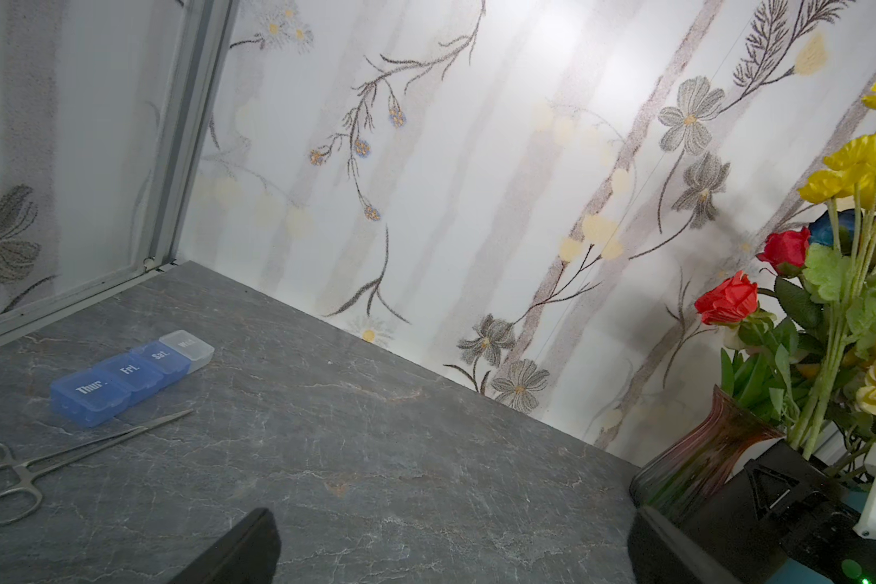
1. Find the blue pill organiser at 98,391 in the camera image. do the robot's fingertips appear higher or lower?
lower
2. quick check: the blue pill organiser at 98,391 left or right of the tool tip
left
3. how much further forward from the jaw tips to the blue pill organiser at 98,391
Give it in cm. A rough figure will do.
15 cm
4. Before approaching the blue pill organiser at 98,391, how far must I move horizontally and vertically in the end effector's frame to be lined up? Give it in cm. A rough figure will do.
25 cm left, 7 cm down
